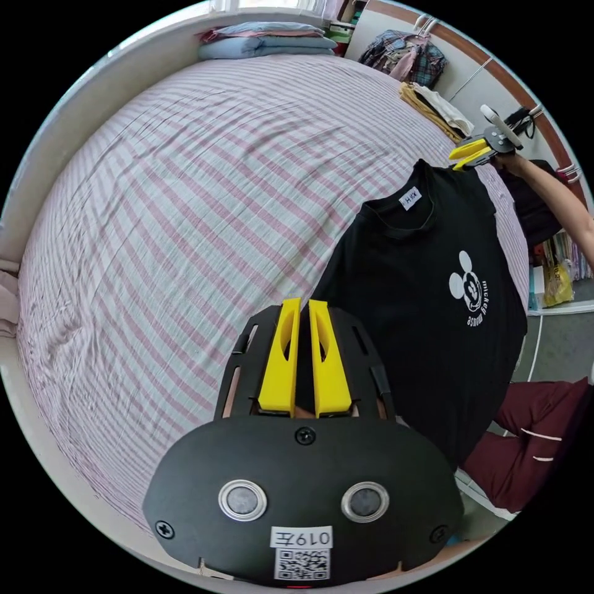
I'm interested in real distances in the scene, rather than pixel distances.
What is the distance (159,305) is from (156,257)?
0.086 metres

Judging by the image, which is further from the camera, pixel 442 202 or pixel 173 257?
pixel 442 202

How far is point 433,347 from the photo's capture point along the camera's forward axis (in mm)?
292

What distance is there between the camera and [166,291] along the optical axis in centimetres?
23.9

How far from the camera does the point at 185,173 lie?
24.6 cm

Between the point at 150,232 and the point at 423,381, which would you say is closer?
the point at 150,232

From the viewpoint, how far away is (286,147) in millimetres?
273

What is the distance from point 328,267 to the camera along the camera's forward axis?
279 millimetres

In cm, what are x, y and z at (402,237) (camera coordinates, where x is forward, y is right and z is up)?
(28.5, 19.5, 12.0)

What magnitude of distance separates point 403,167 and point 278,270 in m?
0.405

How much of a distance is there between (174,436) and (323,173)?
0.583 meters

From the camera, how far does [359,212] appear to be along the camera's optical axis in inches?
10.52

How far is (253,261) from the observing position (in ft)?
0.861

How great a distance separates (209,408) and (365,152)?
60.6 centimetres

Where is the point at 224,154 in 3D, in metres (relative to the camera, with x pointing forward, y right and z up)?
(0.256, -0.149, 0.292)

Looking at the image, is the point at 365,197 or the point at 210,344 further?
the point at 365,197

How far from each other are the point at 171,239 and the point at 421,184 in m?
0.539

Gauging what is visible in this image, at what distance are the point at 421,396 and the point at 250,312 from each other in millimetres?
380

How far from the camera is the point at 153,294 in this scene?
0.235 metres

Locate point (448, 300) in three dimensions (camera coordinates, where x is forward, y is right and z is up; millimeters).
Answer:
(300, 324, 3)

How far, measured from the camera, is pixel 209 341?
24.7cm
